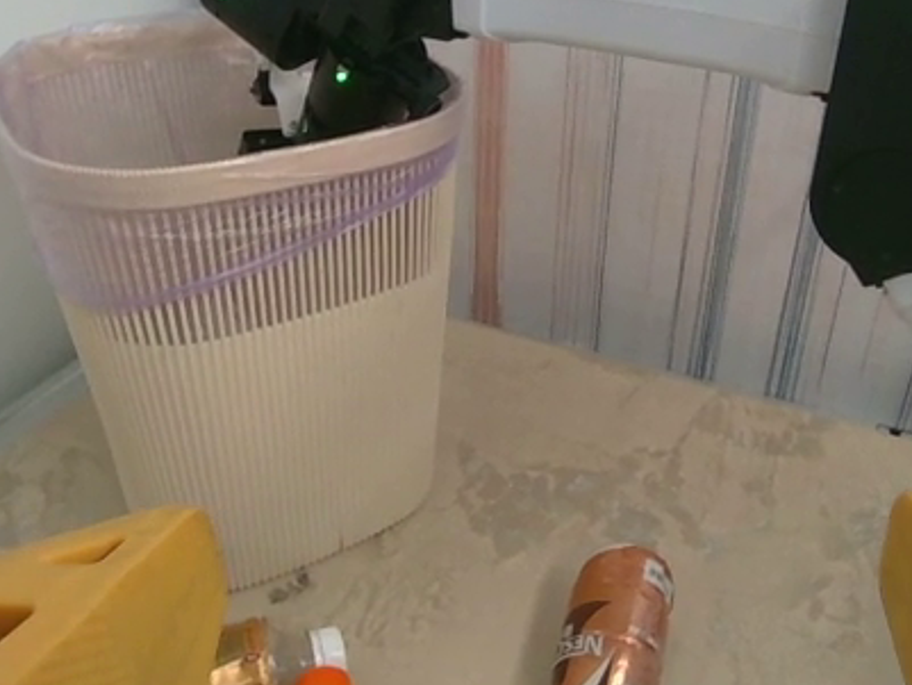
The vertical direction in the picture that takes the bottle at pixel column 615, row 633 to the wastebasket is up.
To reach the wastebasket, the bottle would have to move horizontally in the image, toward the left.
